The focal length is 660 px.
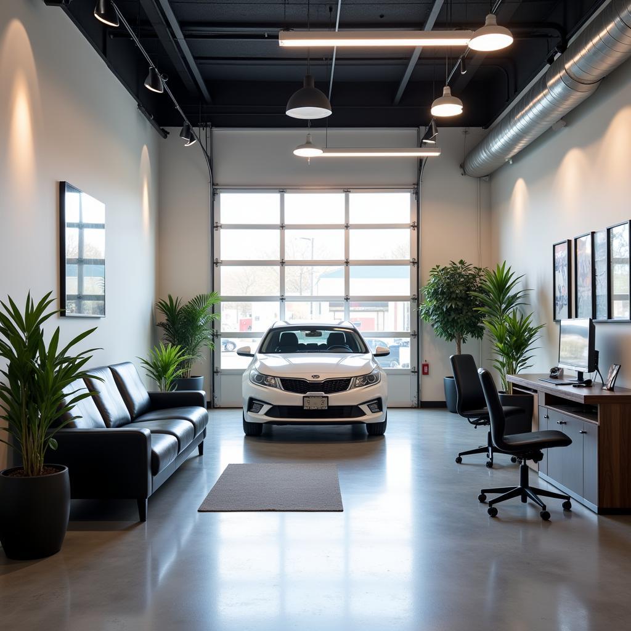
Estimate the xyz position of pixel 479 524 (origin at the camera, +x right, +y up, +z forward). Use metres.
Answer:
(1.02, -1.30, 4.12)

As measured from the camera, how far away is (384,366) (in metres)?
10.1

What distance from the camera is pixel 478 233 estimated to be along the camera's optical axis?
399 inches

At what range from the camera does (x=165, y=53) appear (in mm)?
8547

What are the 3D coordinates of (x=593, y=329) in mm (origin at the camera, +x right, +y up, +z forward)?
(2170, -108, 5176)

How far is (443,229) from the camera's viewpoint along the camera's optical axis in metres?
10.1

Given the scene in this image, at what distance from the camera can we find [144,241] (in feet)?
29.3

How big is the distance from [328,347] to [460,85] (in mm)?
4108

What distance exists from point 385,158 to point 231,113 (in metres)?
2.41

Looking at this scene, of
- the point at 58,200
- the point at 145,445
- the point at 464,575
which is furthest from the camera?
the point at 58,200

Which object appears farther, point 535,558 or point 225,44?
point 225,44

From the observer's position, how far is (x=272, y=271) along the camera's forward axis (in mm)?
10156

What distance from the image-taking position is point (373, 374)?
696 cm

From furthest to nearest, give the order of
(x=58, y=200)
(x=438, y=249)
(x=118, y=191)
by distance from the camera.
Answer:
(x=438, y=249) → (x=118, y=191) → (x=58, y=200)

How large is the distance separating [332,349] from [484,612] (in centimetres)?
494

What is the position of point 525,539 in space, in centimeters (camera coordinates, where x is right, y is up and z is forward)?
(121, -130, 384)

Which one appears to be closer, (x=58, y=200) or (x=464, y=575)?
(x=464, y=575)

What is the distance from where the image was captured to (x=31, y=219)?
501cm

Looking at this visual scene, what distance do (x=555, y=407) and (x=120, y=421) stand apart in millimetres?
3471

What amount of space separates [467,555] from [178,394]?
12.3 feet

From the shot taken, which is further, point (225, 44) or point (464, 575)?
point (225, 44)

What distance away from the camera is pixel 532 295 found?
8.16 metres

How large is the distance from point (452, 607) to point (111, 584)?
160cm
